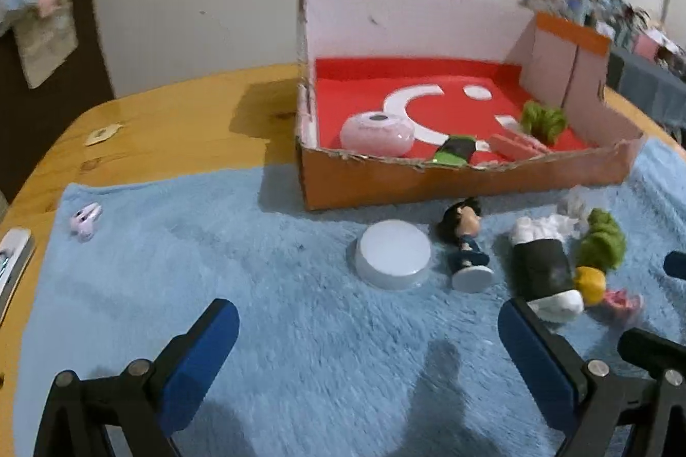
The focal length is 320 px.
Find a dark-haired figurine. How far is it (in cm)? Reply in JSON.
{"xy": [459, 226], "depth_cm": 16.3}
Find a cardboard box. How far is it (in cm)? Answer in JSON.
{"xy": [557, 59], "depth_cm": 27.9}
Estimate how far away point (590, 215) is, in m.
0.17
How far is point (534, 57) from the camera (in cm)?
31.9
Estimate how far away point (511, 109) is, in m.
0.30
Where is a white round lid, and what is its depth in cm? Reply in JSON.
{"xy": [391, 252], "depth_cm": 15.4}
